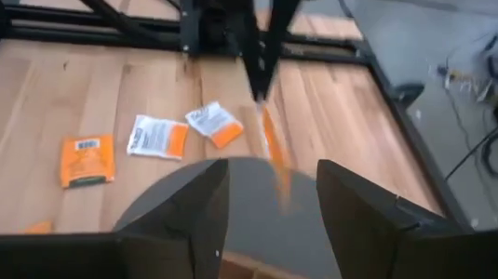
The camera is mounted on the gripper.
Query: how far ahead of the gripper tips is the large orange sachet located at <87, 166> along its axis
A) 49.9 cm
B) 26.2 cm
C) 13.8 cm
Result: B) 26.2 cm
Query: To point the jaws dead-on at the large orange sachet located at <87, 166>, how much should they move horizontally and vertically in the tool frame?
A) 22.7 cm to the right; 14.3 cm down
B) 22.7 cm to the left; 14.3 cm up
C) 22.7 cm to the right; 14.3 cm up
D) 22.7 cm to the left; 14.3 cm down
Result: D) 22.7 cm to the left; 14.3 cm down
